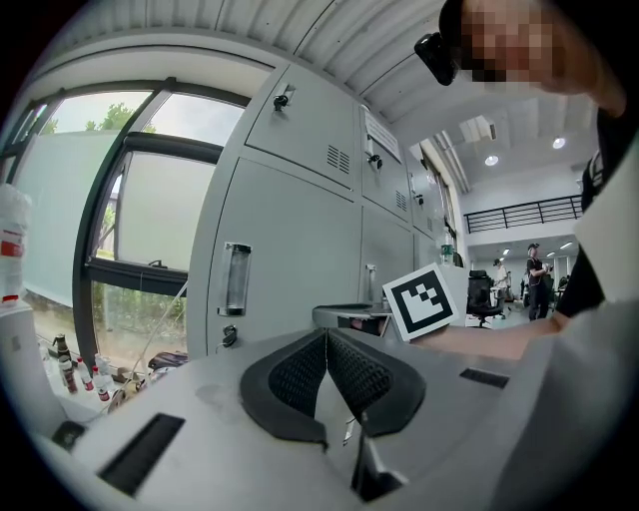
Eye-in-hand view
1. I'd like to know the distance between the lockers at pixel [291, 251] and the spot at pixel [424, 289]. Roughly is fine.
8 in
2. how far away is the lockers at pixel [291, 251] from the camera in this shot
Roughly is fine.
10 in
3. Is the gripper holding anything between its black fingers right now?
No clear object is held between the black fingers.
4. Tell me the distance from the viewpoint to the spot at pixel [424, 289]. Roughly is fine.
5 in
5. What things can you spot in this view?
I can see grey metal lockers, large windows, bottles, a black-and-white square marker, an office chair, a railing and a few people.
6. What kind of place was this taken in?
It looks like a bright indoor workspace with large windows, a white ceiling and an upper level with a black railing.
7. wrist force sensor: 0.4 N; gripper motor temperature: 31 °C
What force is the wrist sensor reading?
0.4 N
